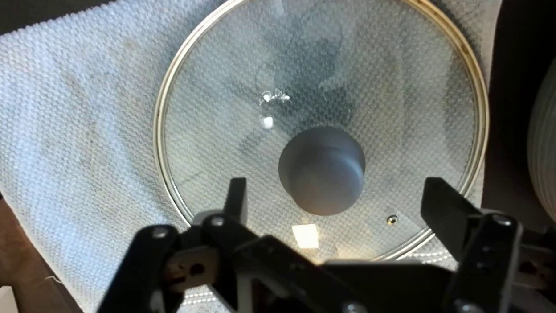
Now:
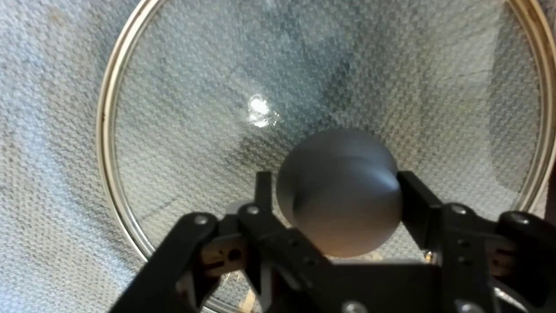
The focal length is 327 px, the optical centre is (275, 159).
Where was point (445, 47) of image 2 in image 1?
[403, 70]
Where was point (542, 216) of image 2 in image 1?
[480, 195]
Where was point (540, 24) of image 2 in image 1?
[469, 56]
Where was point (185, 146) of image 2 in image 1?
[214, 135]
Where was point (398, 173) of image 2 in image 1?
[362, 162]
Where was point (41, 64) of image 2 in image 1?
[117, 75]
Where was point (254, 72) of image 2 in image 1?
[265, 84]
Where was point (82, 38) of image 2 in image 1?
[146, 58]
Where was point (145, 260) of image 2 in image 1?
[182, 217]
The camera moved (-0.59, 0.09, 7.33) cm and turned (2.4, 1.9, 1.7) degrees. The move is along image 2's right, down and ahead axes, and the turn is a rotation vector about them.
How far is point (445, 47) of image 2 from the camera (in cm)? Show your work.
Same point in image 1: (403, 70)
Lens distortion: small
Corrected for the turn = (403, 70) rotated by (-2.4, -1.9, -1.7) degrees = (387, 82)
Parallax in x = 387 - 445 = -58 px
Pixels from centre = 387 - 275 = 112 px
Depth = (focal length * move right - pixels from centre * move ahead) / parallax = (327 * (-0.59) - 112 * 7.33) / (-58) = (-192.93 - 820.96) / (-58) = -1013.89 / (-58) = 17.5 cm
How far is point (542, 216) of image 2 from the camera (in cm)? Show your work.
Same point in image 1: (480, 195)
Lens distortion: small
Corrected for the turn = (480, 195) rotated by (-2.4, -1.9, -1.7) degrees = (467, 202)
Parallax in x = 467 - 542 = -75 px
Pixels from centre = 467 - 275 = 192 px
Depth = (focal length * move right - pixels from centre * move ahead) / parallax = (327 * (-0.59) - 192 * 7.33) / (-75) = (-192.93 - 1407.36) / (-75) = -1600.29 / (-75) = 21.3 cm
